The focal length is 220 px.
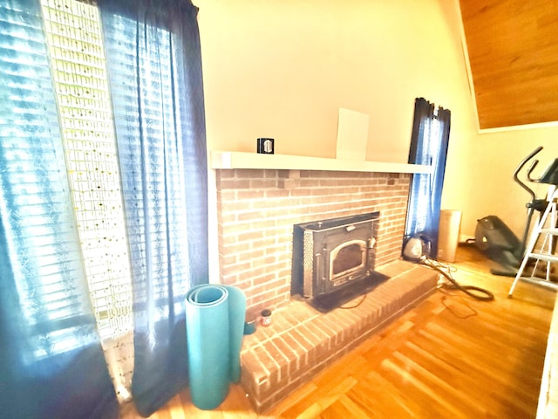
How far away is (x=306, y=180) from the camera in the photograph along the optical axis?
5.11 feet

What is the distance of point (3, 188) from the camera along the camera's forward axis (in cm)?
76

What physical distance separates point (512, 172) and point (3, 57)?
496 cm

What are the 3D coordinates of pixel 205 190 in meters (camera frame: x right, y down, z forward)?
(-0.40, -0.10, 1.17)

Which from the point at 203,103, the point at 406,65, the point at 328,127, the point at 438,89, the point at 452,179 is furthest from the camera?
the point at 452,179

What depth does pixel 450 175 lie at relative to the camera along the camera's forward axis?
126 inches

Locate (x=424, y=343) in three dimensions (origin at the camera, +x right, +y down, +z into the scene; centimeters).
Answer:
(102, 94, 151)

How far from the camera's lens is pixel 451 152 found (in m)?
3.11

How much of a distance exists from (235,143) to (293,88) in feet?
1.87

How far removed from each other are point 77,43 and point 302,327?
1774 millimetres

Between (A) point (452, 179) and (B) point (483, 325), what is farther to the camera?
(A) point (452, 179)

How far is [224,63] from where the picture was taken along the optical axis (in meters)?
1.18

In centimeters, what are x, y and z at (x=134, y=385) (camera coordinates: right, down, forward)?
(-72, 88, 108)

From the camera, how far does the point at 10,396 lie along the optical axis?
32.1 inches

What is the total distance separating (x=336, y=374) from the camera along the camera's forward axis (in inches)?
50.6

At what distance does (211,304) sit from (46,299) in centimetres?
64

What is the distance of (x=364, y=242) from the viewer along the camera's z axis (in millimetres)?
1921

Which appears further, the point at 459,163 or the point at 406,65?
the point at 459,163

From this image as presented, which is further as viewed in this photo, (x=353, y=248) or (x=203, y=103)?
(x=353, y=248)

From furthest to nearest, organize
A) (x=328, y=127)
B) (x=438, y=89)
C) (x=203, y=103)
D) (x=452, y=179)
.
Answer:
(x=452, y=179)
(x=438, y=89)
(x=328, y=127)
(x=203, y=103)

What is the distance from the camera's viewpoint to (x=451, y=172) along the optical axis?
3195 millimetres

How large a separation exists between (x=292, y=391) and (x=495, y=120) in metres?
4.31

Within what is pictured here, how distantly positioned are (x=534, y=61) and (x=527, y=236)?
85.1 inches
